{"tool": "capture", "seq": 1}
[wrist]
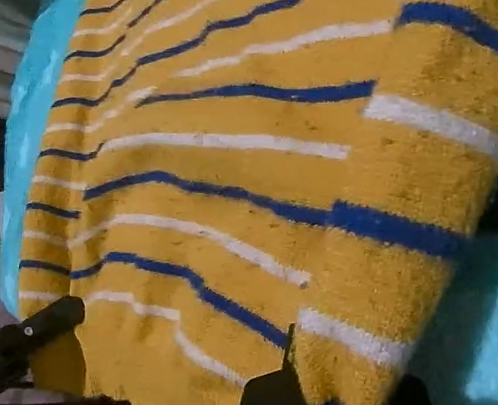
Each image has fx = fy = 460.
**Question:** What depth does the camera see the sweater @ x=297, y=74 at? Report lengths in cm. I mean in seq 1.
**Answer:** about 14.7 cm

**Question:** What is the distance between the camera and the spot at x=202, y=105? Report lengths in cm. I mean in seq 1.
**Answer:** about 18.2 cm

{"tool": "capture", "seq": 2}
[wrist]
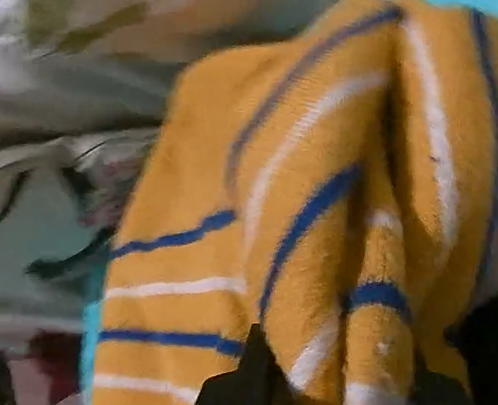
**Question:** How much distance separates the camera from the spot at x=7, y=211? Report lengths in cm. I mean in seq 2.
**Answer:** about 39.6 cm

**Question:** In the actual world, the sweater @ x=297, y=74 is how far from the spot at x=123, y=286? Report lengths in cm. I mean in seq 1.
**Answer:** about 13.4 cm

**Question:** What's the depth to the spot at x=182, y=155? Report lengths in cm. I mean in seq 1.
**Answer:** about 18.6 cm

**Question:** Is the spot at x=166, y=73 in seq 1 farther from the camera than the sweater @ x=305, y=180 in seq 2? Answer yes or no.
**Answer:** yes

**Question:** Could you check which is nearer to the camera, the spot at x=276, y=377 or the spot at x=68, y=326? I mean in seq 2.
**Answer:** the spot at x=276, y=377

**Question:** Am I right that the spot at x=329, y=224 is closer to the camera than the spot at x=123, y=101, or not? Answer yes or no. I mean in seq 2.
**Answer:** yes

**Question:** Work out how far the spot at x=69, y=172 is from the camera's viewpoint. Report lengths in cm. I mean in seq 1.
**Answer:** about 30.2 cm

